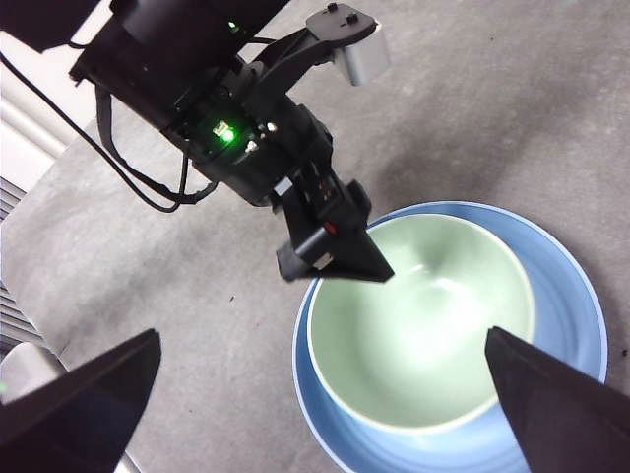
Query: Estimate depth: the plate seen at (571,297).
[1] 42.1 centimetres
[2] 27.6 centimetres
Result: [2] 27.6 centimetres
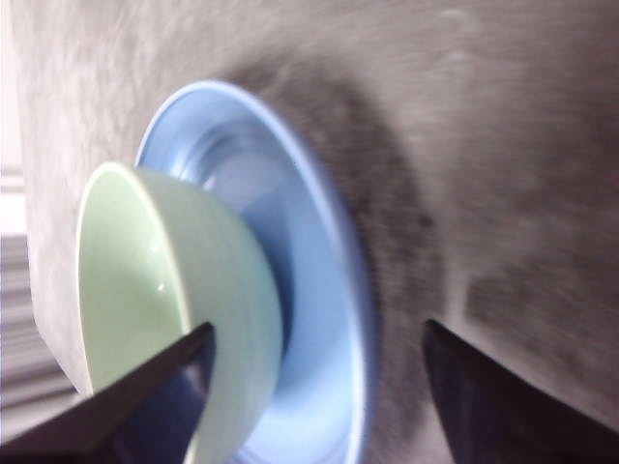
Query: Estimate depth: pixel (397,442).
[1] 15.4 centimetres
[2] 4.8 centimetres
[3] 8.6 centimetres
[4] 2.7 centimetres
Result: [1] 15.4 centimetres
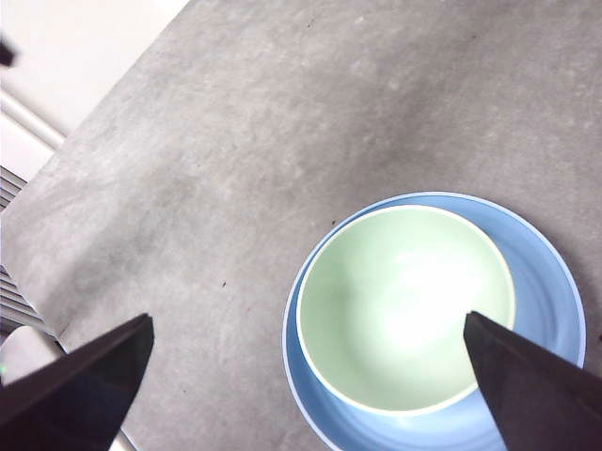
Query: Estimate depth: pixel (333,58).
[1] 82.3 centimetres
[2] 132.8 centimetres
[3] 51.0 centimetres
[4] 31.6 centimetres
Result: [3] 51.0 centimetres
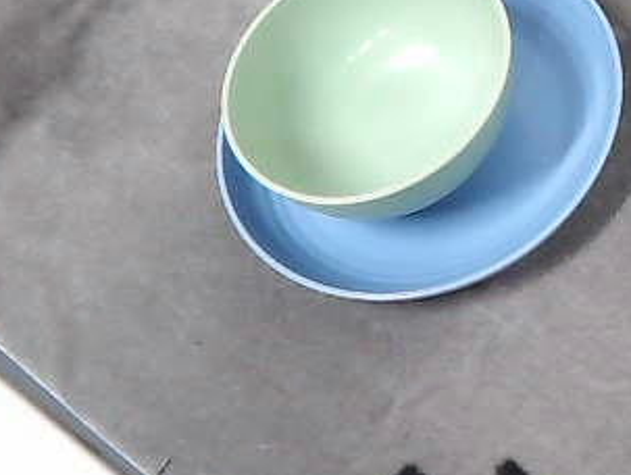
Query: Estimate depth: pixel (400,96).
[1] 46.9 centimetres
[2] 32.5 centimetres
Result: [1] 46.9 centimetres
